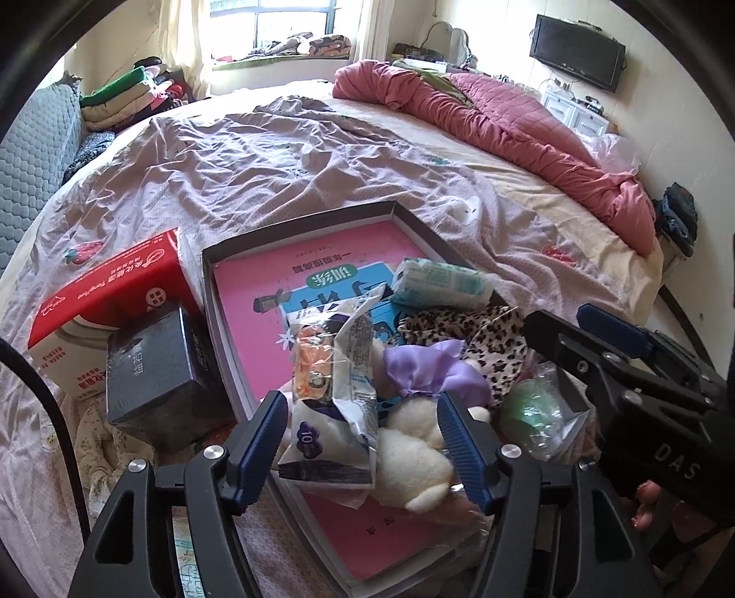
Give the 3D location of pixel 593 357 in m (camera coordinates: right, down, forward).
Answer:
(0.092, 0.014, 0.085)

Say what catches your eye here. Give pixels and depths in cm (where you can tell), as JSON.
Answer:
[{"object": "crinkly snack packet", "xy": [331, 414], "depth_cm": 12.1}, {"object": "cream plush toy", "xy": [414, 465], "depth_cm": 12.0}, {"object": "dark box", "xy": [156, 373], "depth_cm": 13.1}, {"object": "red carton", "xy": [110, 295]}]

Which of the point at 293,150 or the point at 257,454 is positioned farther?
the point at 293,150

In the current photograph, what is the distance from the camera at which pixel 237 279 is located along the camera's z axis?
241 millimetres

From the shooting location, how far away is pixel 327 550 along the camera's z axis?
12.5 centimetres

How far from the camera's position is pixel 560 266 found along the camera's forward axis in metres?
0.298

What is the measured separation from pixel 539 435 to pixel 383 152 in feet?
1.634

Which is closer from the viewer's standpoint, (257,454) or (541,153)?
(257,454)

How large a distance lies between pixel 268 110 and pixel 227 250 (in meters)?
0.634

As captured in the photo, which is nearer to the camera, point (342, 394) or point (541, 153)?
point (342, 394)

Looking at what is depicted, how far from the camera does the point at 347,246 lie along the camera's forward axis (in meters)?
0.288

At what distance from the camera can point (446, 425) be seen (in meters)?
0.104

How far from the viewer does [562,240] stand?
352mm

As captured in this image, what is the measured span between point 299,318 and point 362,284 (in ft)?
0.365

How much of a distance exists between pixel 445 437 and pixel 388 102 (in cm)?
105.6

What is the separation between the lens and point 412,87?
27.83 inches

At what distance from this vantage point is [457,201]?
359 mm

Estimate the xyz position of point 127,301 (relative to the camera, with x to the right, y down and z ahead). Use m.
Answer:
(-0.168, -0.014, 0.147)
